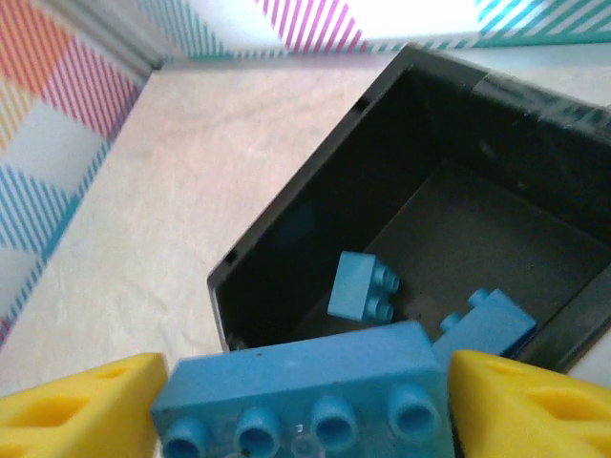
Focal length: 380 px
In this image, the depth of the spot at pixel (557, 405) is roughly 6.9 cm.
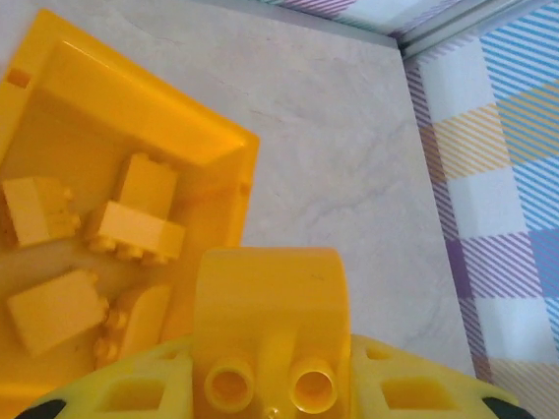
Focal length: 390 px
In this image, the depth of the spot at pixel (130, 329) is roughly 20.3 cm.
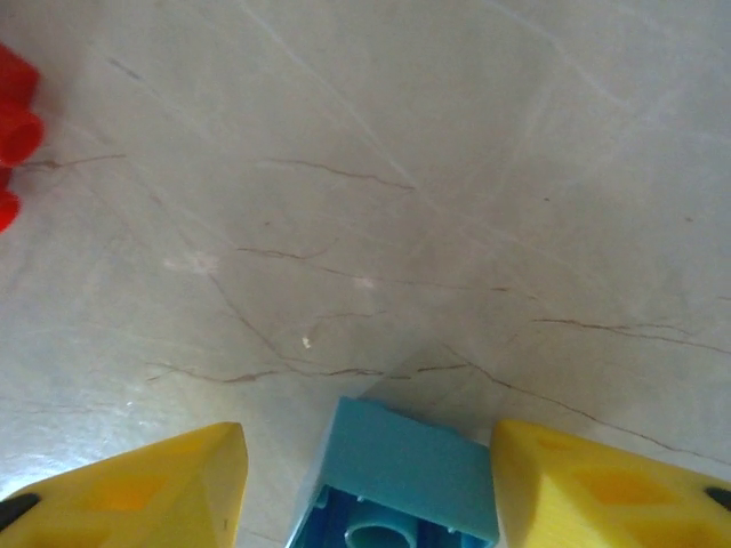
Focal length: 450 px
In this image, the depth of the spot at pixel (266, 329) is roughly 8.8 cm.
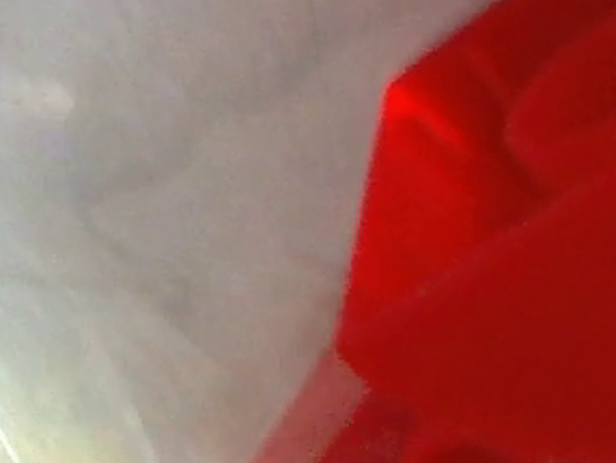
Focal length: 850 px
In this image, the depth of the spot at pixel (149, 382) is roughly 9.0 cm.
